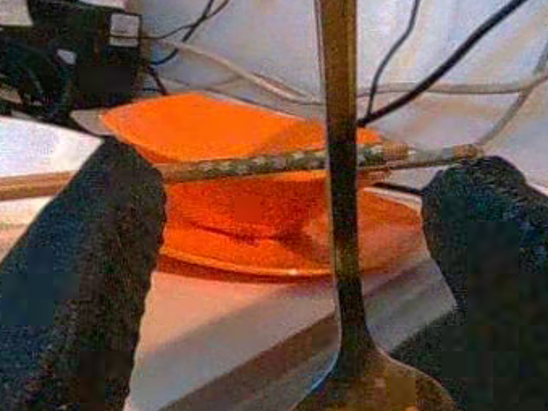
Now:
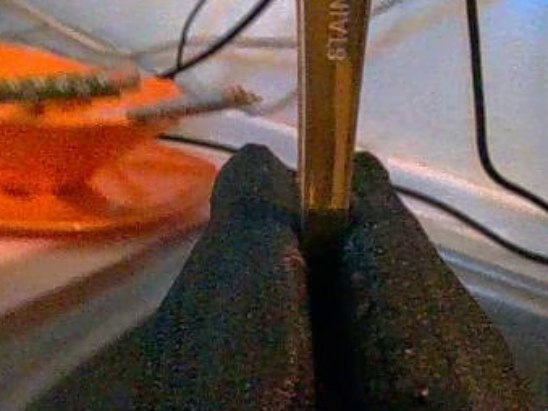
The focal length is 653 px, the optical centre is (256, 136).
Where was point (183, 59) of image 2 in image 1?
[374, 106]
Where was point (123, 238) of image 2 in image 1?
hidden
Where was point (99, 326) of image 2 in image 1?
hidden
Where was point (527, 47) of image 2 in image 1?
out of view
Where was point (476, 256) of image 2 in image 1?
out of view
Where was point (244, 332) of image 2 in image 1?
on the gripper
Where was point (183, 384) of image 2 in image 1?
on the gripper
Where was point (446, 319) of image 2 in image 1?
on the gripper
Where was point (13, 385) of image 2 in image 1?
out of view
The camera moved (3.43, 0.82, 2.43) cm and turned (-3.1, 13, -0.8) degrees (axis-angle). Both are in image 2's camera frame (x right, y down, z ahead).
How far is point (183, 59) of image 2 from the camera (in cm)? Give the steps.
Same point in image 1: (374, 106)
Lens distortion: small
Without the rotation = (374, 106) rotated by (3.1, -13, 0.8) degrees = (225, 72)
Disparity in x = 225 - 183 = 42 px
Pixels from centre = 225 - 256 = -31 px
Depth = (focal length * move right - pixels from centre * move ahead) / disparity = (653 * 3.43 - (-31) * 2.43) / 42 = (2239.79 - (-75.33)) / 42 = 2315.12 / 42 = 55.1 cm
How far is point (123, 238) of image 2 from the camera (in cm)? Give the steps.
Same point in image 1: hidden, so can't triangulate
Depth: about 34.2 cm
